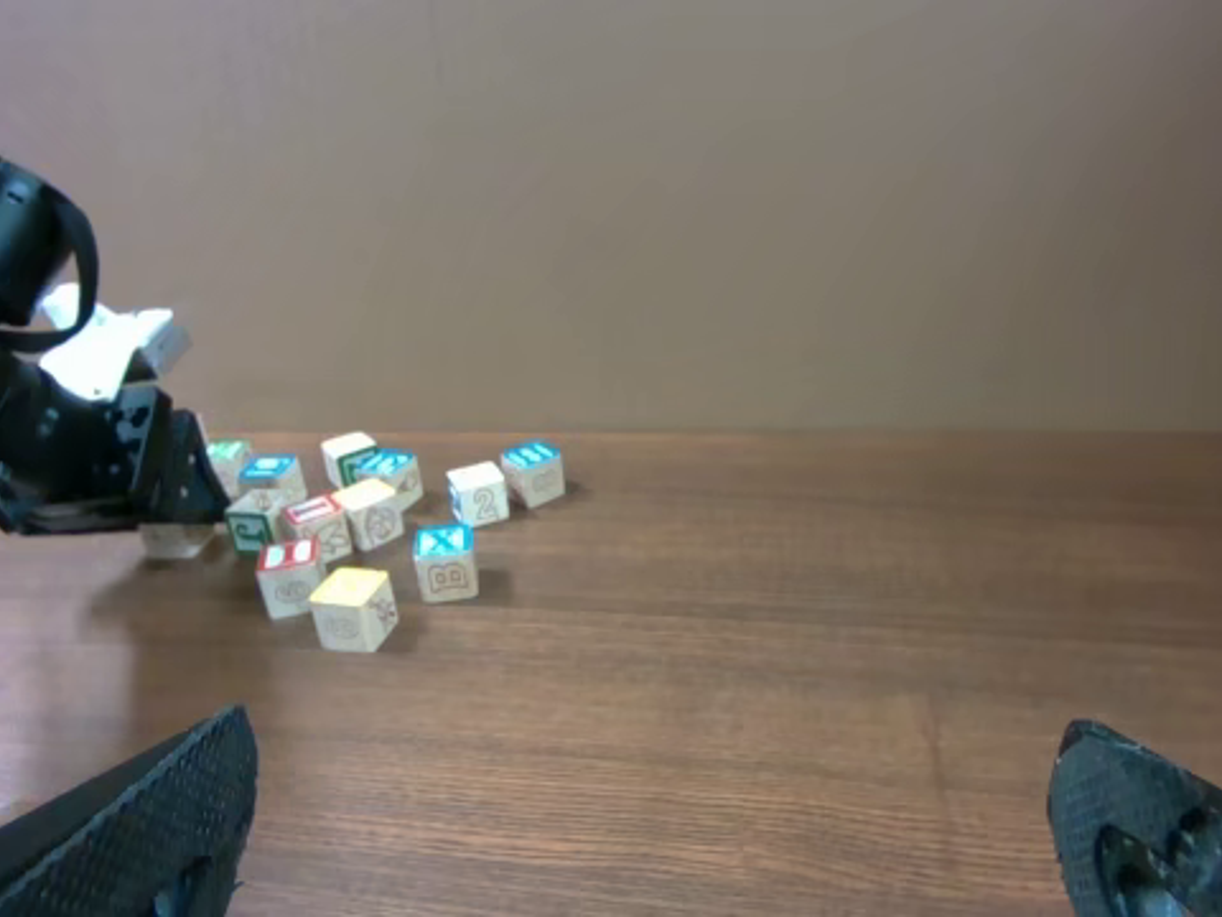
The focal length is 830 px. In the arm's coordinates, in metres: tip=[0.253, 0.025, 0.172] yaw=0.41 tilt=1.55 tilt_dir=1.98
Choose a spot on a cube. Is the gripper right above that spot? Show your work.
Cube: pixel (352, 599)
Spot straight below the gripper: below the picture
Error right in the picture: about -0.154 m
Error up in the picture: about 0.261 m
Picture right, in the arm's axes = (cos(yaw), sin(yaw)) = (cos(0.41), sin(0.41)) = (0.917, 0.399)
Picture up, in the arm's axes = (-sin(yaw), cos(yaw)) = (-0.399, 0.917)
Move = error right * picture right + error up * picture up = -0.154 * (0.917, 0.399) + 0.261 * (-0.399, 0.917) = (-0.245, 0.178) m
Target = tip + move = (0.253, 0.025) + (-0.245, 0.178) = (0.008, 0.203) m
Distance to move = sqrt((-0.245)^2 + 0.178^2) = 0.303 m
Lined up (within 0.02 m)? 0.303 >= 0.02, so no
